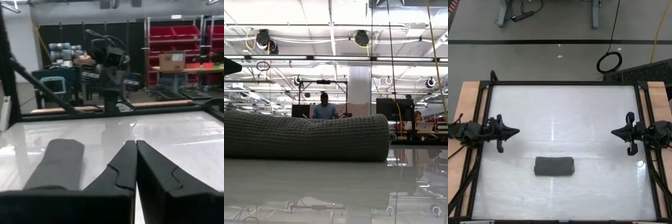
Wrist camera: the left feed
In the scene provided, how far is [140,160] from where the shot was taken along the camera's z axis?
3.23 inches

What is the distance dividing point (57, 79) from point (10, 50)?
2.102 metres

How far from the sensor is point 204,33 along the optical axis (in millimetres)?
4008

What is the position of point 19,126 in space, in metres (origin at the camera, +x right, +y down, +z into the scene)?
(-0.332, 0.052, 0.721)

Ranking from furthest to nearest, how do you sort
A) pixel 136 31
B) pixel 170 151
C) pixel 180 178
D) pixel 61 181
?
1. pixel 136 31
2. pixel 170 151
3. pixel 61 181
4. pixel 180 178

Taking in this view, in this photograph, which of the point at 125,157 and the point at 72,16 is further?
the point at 72,16

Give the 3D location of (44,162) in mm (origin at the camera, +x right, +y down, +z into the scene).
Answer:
(-133, 100, 398)

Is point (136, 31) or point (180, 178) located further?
point (136, 31)

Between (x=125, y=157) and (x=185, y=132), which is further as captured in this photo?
(x=185, y=132)

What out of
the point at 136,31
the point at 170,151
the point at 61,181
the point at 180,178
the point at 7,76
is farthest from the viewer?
the point at 136,31

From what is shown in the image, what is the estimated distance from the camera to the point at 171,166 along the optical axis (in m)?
0.073

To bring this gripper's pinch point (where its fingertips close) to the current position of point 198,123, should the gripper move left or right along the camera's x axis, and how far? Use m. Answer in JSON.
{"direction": "right", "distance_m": 0.272}

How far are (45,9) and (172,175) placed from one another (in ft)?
16.397

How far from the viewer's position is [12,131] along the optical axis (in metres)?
0.682

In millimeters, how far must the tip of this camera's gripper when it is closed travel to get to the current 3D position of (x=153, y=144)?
444

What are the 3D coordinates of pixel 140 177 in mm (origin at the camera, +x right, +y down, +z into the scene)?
(12, 28, 84)

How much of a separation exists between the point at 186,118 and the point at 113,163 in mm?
686

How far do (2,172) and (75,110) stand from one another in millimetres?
383

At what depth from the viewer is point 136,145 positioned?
9.5 centimetres

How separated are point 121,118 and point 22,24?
454.5 centimetres

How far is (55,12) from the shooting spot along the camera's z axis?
4.321 metres

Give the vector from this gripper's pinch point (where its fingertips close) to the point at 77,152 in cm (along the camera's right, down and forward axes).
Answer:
(-8.8, 6.9, 33.1)

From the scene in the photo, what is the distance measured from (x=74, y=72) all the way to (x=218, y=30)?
2923 millimetres

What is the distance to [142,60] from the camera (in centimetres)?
413.0

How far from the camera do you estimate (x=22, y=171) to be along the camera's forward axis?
443 mm

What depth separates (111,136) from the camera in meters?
0.606

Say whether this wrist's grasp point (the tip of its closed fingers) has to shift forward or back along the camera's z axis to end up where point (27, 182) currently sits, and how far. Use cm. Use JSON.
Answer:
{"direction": "forward", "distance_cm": 22.3}
